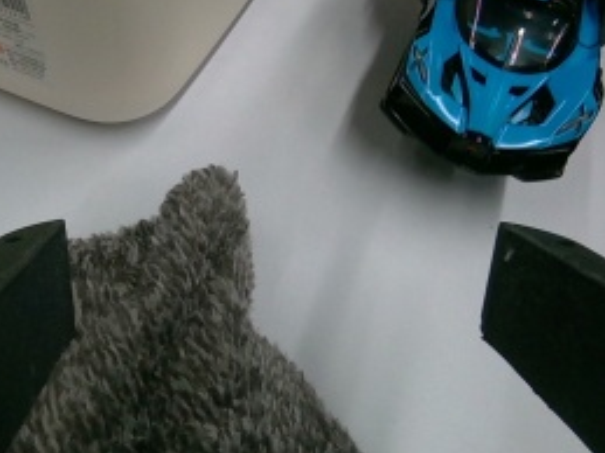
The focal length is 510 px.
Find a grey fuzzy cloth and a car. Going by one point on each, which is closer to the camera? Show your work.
Grey fuzzy cloth: at (181, 409), depth: about 10.8 cm
Car: at (496, 89), depth: about 17.3 cm
Comparison: 10.8 < 17.3
Closer to the camera: grey fuzzy cloth
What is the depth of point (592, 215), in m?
0.204
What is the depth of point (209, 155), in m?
0.203
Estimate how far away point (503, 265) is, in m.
0.094
